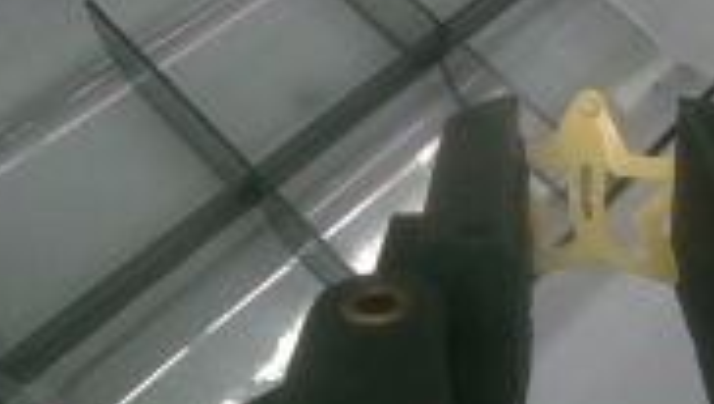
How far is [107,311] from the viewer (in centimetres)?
19.3

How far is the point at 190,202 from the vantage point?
0.213 metres

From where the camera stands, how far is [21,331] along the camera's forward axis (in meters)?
0.202

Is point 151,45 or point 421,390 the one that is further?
point 151,45

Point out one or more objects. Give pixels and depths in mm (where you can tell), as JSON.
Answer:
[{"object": "open compartment box", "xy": [276, 68], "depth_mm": 228}, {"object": "small yellow star-shaped clip", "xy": [594, 205]}]

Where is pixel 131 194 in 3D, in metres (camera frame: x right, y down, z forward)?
(-0.051, -0.003, 0.214)

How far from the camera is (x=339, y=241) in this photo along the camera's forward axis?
0.211 metres

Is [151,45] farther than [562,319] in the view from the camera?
Yes

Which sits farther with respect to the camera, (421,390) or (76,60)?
(76,60)

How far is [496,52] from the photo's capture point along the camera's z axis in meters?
0.233

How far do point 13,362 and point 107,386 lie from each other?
2.2 centimetres

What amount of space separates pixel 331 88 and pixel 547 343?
0.281 ft

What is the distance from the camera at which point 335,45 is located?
23.1 centimetres

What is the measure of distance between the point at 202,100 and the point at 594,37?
109 millimetres

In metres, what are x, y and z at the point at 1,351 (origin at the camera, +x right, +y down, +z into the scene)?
(-0.072, 0.030, 0.199)

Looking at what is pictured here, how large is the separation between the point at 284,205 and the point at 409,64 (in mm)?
46

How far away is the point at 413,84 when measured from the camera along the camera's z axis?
0.226 meters

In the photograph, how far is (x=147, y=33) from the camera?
9.01 inches
